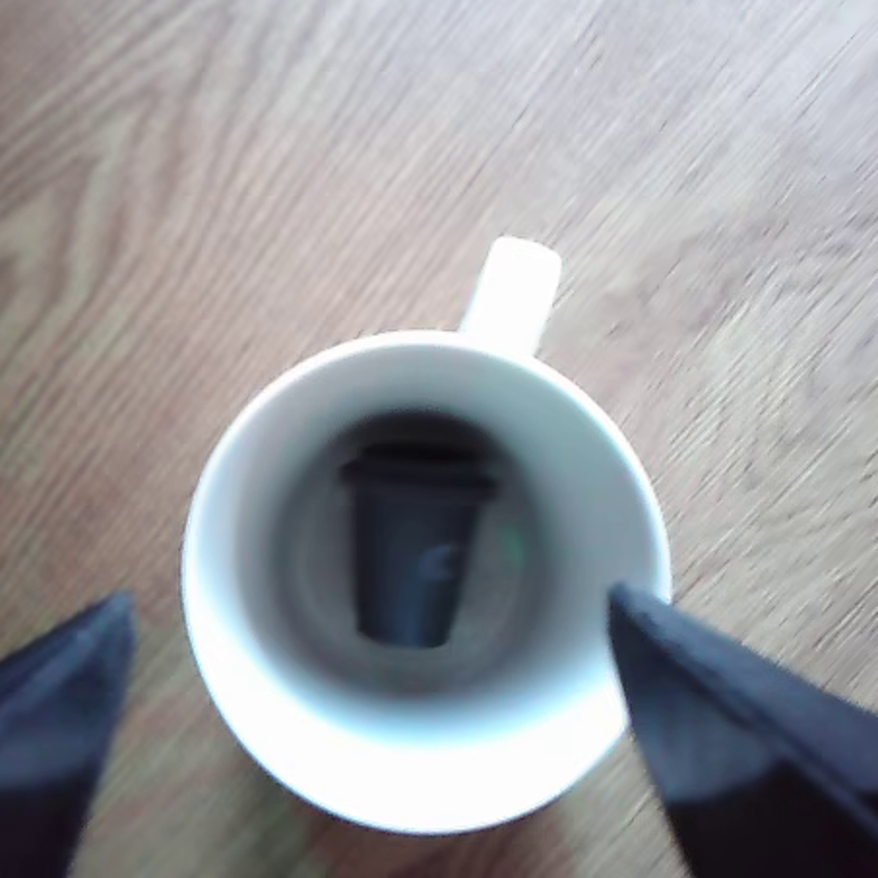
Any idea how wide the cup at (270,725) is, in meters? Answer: 0.082 meters
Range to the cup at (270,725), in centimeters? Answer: 15.0 centimeters
